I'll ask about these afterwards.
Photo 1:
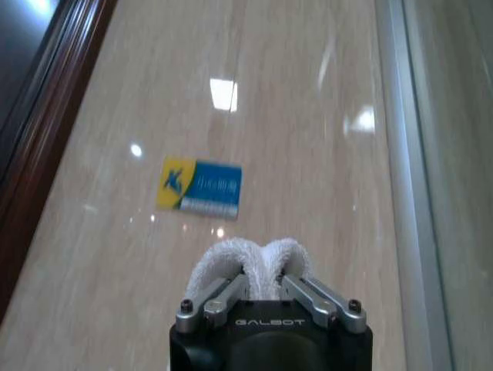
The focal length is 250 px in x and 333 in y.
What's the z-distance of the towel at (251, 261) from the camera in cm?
About 17.4 cm
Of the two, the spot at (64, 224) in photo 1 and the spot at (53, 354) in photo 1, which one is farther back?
The spot at (64, 224) in photo 1
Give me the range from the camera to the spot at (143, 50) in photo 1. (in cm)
About 42.3 cm
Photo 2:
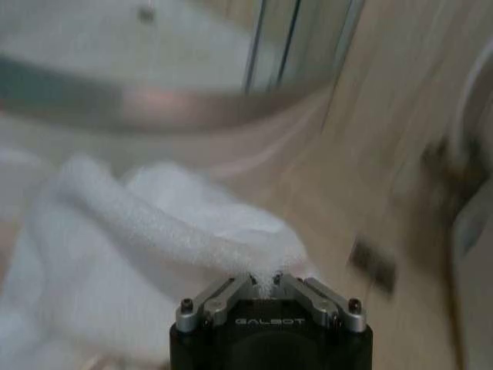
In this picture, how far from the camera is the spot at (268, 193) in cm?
About 51.7 cm
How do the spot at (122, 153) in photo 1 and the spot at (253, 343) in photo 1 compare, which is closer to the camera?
The spot at (253, 343) in photo 1
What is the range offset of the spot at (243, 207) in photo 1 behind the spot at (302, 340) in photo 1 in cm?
About 22.9 cm
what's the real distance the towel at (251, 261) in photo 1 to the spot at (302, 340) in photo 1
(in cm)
About 6.5 cm
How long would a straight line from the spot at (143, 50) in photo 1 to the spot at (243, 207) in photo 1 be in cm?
About 27.2 cm
